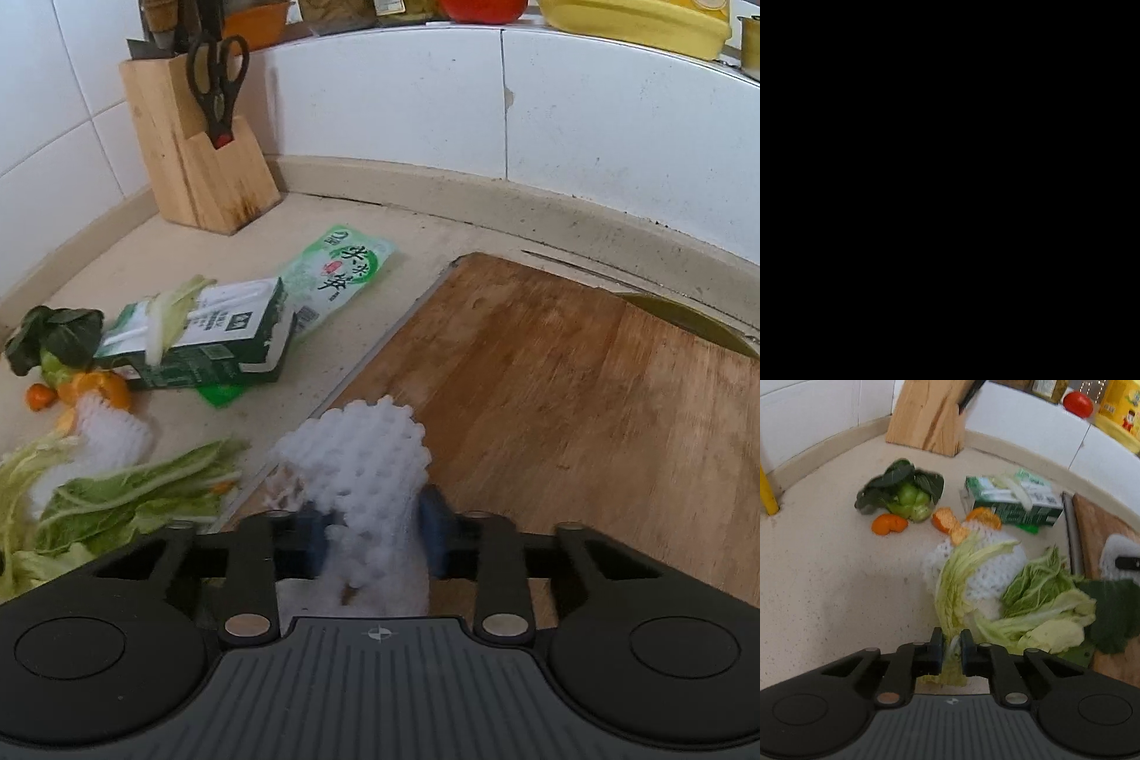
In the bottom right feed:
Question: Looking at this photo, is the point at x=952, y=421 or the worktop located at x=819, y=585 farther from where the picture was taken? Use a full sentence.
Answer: Between the point at x=952, y=421 and the worktop located at x=819, y=585, the one lying at greater depth is the point at x=952, y=421.

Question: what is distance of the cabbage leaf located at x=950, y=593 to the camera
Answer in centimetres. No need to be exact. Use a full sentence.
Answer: The estimated depth of the cabbage leaf located at x=950, y=593 from the camera is 17 cm.

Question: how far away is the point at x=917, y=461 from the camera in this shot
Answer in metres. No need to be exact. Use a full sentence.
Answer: Along the camera's viewing axis, the point at x=917, y=461 is 0.36 m out.

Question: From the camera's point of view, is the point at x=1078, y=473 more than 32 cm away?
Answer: Yes

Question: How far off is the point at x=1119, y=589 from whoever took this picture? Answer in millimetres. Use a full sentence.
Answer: Seen from the camera, the point at x=1119, y=589 lies at a depth of 178 mm.

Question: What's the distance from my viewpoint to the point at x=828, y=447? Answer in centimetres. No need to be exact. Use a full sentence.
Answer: The point at x=828, y=447 has a depth from the camera of 31 cm.

